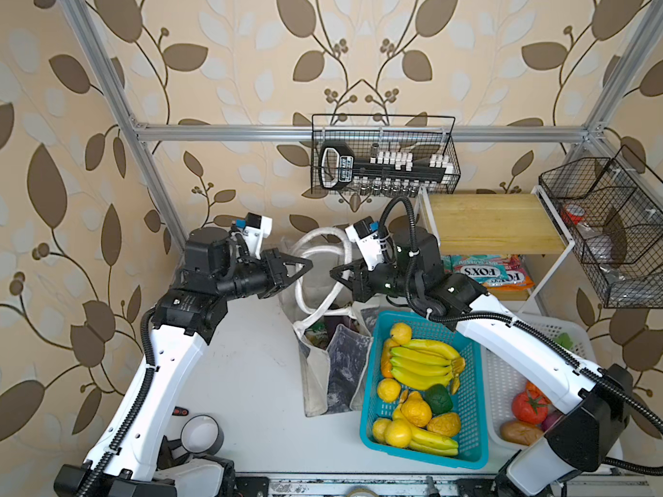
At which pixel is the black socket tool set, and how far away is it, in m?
(388, 173), 0.849 m
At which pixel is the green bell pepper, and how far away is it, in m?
(438, 396), 0.833 m
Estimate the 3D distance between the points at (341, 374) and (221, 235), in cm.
44.7
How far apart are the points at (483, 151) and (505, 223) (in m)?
0.29
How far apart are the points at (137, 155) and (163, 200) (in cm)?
16.3
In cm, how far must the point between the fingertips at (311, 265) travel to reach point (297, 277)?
4.7
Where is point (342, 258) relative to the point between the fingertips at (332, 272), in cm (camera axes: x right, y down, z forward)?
2.0, -2.7, -4.0
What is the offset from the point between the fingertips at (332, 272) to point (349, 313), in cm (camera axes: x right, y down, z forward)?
3.7, 8.7, 1.9
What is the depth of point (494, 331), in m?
0.50
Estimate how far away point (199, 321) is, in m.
0.48
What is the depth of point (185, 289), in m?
0.54
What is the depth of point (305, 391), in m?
0.91
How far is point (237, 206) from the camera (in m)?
1.14
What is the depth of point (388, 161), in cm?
83.8
